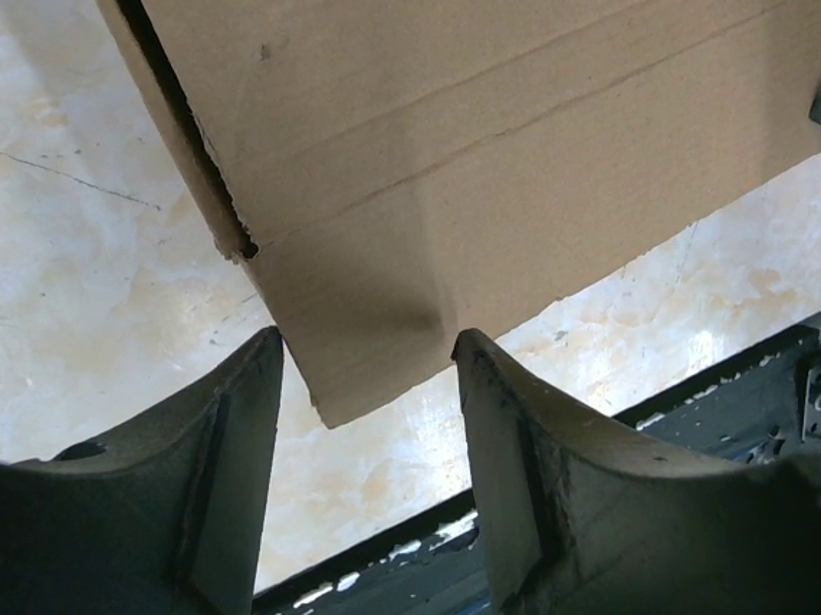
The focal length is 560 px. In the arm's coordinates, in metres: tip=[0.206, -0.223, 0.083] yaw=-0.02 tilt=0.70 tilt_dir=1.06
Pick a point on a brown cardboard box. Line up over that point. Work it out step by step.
Brown cardboard box: pixel (455, 119)
Where the gripper would land: (372, 338)
Error right in the picture: about 0.025 m
Error up in the picture: about 0.058 m
Picture right, in the arm's axes = (cos(yaw), sin(yaw)) = (cos(-0.02), sin(-0.02)) = (1.000, -0.020)
Picture up, in the arm's axes = (-sin(yaw), cos(yaw)) = (0.020, 1.000)
Move = error right * picture right + error up * picture up = 0.025 * (1.000, -0.020) + 0.058 * (0.020, 1.000) = (0.026, 0.058) m
Goal = tip + move = (0.206, -0.223) + (0.026, 0.058) = (0.232, -0.165) m
Length of the move = sqrt(0.026^2 + 0.058^2) = 0.064 m
Lined up before moving (within 0.02 m)? 0.064 >= 0.02, so no
